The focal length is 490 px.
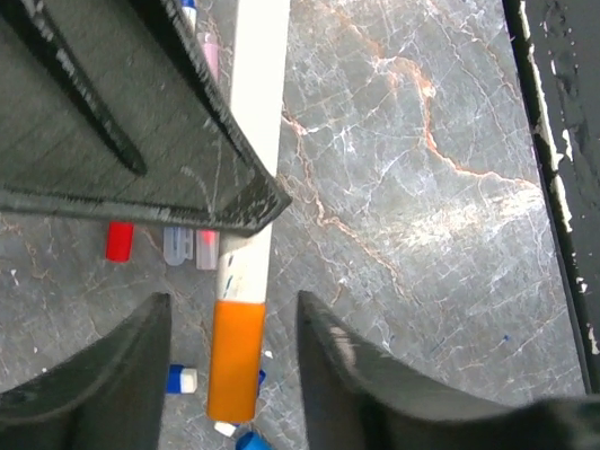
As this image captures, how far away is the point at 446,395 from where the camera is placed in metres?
0.078

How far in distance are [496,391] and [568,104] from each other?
15.4 centimetres

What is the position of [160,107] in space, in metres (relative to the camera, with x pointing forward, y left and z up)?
(0.096, 0.028, 0.024)

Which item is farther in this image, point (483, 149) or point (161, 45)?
point (483, 149)

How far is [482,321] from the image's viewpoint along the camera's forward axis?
0.897 ft

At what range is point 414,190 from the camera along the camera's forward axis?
0.858 feet

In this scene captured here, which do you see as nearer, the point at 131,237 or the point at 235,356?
the point at 235,356

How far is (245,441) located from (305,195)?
0.142m

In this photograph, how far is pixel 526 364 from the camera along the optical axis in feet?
0.911

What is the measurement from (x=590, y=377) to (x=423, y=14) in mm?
211

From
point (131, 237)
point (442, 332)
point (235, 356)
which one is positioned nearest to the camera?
point (235, 356)

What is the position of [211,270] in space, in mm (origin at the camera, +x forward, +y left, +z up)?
(262, 49, -25)

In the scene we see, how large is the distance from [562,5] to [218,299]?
232 millimetres

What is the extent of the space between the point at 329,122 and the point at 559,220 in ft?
0.420

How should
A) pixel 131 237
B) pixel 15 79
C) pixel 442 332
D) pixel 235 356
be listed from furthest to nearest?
1. pixel 442 332
2. pixel 131 237
3. pixel 235 356
4. pixel 15 79

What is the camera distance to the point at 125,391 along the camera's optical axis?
0.073 metres

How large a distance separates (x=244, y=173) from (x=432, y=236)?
0.578 feet

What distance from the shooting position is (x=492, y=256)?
0.268m

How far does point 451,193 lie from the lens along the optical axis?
26.3 cm

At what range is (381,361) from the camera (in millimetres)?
95

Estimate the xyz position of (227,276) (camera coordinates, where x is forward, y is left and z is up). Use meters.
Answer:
(0.117, 0.018, -0.013)

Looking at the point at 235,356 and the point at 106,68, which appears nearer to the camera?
the point at 106,68

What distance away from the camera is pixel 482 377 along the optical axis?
0.278 m
